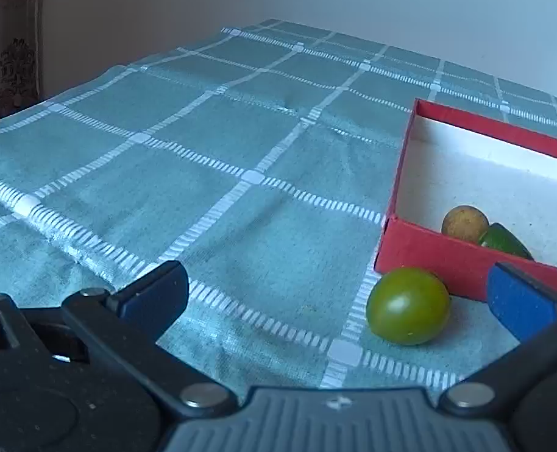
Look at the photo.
How far does the camera sit from the tray at <437, 250>? Use a full sentence. The tray at <437, 250> has a depth from the camera of 19.9 cm.
What's the straight distance from the teal checked cloth at <169, 165> over to the green tomato at <408, 314>? Use a full sentence. Measured in 3D, the distance from the teal checked cloth at <169, 165> to the green tomato at <408, 314> is 17.7 cm.
Which sits closer to the camera, the teal checked cloth at <169, 165> or the green tomato at <408, 314>, in this frame? Use a full sentence. From the camera's viewpoint, the closer of the teal checked cloth at <169, 165> and the green tomato at <408, 314> is the green tomato.
Give me the depth of the spot at <254, 202>. Use a full sentence. Seen from the camera, the spot at <254, 202> lies at a depth of 26.1 cm.
From the viewpoint of this shot, is the spot at <256, 89> under 60 cm away? Return a boolean. True
Less than 13 cm between the lens and the spot at <105, 121>? Return a boolean. False
